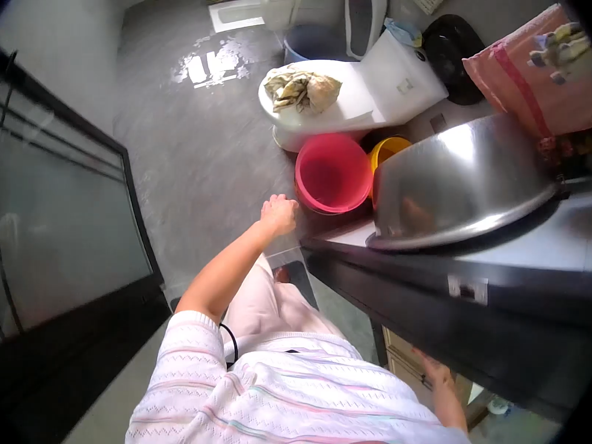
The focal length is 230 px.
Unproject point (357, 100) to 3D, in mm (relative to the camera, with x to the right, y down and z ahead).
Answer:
(255, -496, 814)

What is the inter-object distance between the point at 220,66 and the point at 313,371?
2674 millimetres

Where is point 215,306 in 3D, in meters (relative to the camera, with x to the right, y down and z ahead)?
(-0.116, 0.124, 0.299)

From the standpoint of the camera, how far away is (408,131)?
0.983 metres

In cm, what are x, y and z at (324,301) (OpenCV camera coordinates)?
(17.0, 47.1, 128.5)

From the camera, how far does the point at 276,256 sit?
1168mm

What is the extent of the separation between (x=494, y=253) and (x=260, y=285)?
568 mm

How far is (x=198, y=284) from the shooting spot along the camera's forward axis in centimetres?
30.3

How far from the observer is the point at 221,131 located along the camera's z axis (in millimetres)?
1121

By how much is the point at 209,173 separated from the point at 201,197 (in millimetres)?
134

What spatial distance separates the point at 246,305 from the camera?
1.779 ft

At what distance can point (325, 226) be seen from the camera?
134.0 centimetres

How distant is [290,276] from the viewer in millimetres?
1150

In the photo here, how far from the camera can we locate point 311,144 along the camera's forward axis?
0.896m

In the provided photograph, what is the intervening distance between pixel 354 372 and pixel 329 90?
0.782 metres

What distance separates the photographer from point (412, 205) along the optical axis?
18.74 inches
